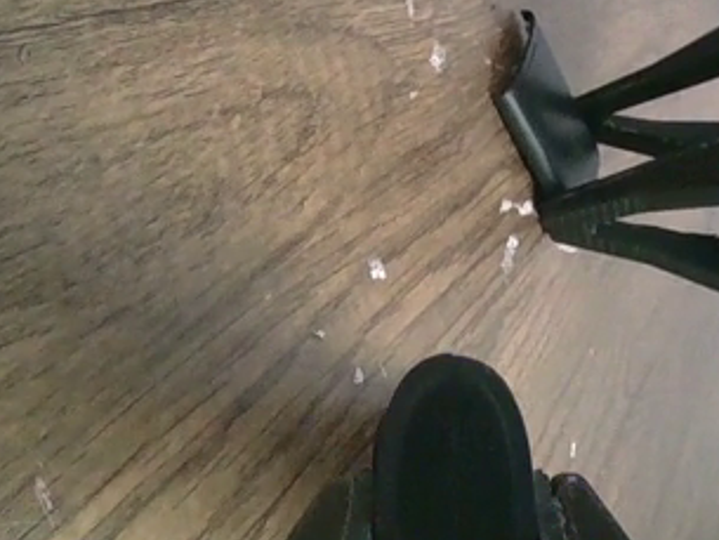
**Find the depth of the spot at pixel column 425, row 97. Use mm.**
Close to 227 millimeters.

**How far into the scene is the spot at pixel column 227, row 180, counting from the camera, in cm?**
About 16.3 centimeters from the camera.

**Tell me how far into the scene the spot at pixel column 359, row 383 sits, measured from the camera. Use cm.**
Approximately 19.9 centimeters.

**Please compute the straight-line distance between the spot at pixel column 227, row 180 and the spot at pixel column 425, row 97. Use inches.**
My estimate is 3.2 inches.

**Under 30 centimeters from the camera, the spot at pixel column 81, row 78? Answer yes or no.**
Yes

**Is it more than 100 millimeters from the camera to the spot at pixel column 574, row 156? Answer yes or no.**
Yes

